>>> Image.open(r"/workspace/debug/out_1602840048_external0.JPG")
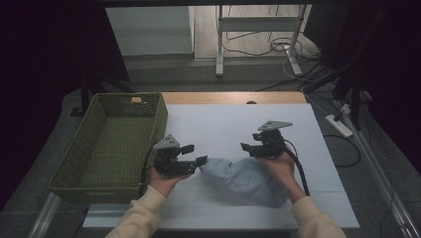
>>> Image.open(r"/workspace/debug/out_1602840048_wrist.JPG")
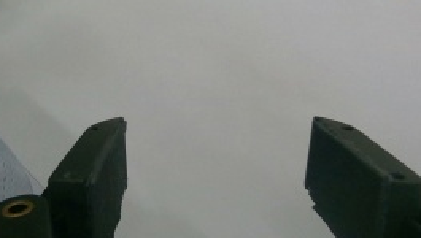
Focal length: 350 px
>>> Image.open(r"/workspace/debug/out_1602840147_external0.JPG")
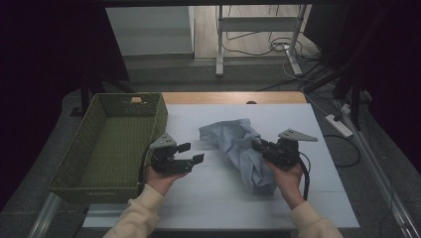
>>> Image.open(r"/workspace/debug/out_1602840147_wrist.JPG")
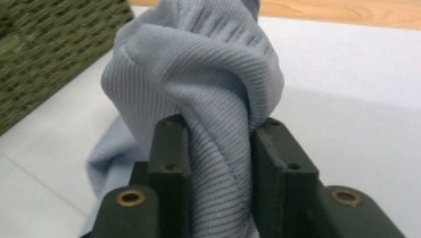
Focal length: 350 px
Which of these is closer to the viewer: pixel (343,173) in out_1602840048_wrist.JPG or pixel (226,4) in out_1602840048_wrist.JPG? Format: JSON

{"estimate": "pixel (343,173) in out_1602840048_wrist.JPG"}

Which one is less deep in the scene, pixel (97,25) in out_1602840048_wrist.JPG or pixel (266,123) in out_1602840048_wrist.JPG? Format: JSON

{"estimate": "pixel (266,123) in out_1602840048_wrist.JPG"}

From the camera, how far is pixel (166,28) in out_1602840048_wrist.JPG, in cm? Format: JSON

{"estimate_cm": 27.2}

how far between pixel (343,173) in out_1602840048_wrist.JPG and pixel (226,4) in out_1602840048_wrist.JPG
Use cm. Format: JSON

{"estimate_cm": 22.9}

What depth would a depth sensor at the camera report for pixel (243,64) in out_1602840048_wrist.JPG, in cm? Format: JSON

{"estimate_cm": 24.9}

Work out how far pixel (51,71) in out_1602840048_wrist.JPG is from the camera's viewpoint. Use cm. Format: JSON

{"estimate_cm": 24.9}

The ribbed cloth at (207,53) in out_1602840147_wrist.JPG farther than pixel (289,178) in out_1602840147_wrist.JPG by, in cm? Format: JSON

{"estimate_cm": 2.2}

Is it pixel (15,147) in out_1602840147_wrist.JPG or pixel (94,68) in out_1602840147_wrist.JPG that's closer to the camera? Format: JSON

{"estimate": "pixel (15,147) in out_1602840147_wrist.JPG"}

